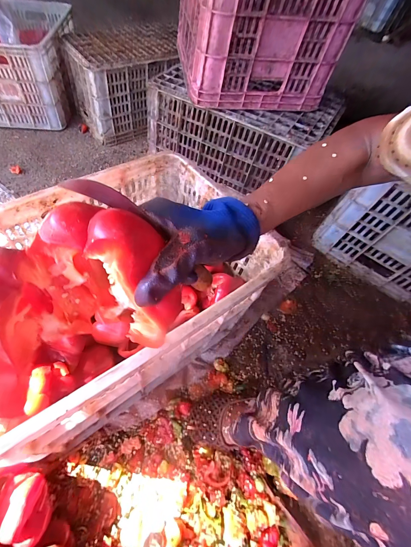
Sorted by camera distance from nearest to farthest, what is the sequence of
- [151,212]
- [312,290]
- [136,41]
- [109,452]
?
[151,212] < [109,452] < [312,290] < [136,41]

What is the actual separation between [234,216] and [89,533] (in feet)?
1.789

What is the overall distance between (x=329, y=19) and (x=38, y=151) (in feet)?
3.211

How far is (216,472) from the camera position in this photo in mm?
492

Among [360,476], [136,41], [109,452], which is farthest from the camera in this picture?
[136,41]

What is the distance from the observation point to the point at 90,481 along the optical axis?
45.7 cm

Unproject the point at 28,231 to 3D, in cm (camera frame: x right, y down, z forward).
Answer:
(-34.6, -8.3, 44.4)

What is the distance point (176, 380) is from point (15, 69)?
1.154 meters

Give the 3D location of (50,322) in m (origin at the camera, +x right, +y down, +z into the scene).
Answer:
(-0.130, 0.040, 0.197)

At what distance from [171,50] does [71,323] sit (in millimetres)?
1143

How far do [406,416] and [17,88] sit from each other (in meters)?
1.303

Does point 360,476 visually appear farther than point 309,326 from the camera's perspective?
No

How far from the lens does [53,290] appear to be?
0.193 metres

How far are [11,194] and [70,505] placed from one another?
84.6 centimetres

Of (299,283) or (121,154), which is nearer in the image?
(299,283)

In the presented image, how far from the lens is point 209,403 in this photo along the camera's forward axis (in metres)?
0.550

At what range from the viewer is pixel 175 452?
0.514 meters

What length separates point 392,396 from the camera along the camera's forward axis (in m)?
0.140

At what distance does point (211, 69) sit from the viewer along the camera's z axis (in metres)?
0.577

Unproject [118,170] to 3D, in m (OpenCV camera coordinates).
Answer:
(-0.180, -0.210, 0.481)

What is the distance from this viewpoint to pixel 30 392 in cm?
33.0

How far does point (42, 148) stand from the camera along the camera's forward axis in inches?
35.66
